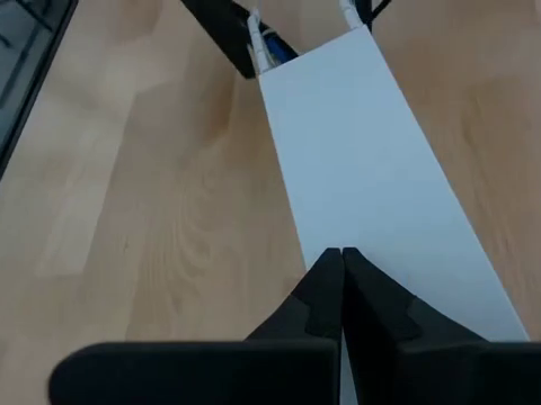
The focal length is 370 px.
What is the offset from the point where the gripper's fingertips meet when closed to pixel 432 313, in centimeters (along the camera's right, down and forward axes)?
(0.8, 0.2, -4.3)

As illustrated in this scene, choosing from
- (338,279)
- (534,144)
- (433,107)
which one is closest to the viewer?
(338,279)

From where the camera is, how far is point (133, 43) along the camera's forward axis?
0.789ft

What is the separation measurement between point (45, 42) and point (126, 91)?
4.48 inches

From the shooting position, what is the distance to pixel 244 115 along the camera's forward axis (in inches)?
7.18

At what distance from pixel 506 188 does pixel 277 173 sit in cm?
9.0

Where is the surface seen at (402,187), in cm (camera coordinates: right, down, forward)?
(3.8, -0.4, 10.2)

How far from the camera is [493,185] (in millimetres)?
123

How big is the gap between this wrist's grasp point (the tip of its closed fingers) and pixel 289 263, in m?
0.042

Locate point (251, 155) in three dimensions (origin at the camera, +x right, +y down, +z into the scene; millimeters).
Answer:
(-8, -22, 172)

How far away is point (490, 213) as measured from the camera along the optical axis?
0.396 ft

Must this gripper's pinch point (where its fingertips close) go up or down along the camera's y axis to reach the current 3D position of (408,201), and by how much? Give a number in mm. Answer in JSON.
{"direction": "up", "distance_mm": 19}

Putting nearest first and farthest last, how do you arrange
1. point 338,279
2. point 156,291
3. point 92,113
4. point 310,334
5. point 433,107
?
1. point 310,334
2. point 338,279
3. point 433,107
4. point 156,291
5. point 92,113

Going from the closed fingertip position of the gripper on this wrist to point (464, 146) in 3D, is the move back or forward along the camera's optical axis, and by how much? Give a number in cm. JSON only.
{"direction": "forward", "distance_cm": 2.4}

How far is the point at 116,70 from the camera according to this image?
238 millimetres

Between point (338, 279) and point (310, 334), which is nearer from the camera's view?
point (310, 334)

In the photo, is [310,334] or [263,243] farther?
[263,243]

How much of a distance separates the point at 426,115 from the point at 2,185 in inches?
10.02

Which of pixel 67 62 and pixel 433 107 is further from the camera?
pixel 67 62

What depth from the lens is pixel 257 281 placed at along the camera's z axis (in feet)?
0.485

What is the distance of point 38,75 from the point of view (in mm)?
275

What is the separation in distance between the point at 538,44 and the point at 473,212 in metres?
0.074

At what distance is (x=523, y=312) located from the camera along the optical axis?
0.353 feet

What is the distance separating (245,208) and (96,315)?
83mm

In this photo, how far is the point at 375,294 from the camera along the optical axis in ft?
0.241

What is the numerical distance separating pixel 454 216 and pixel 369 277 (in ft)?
0.110

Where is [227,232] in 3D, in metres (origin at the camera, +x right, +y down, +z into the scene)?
(-0.018, 0.013, 0.163)
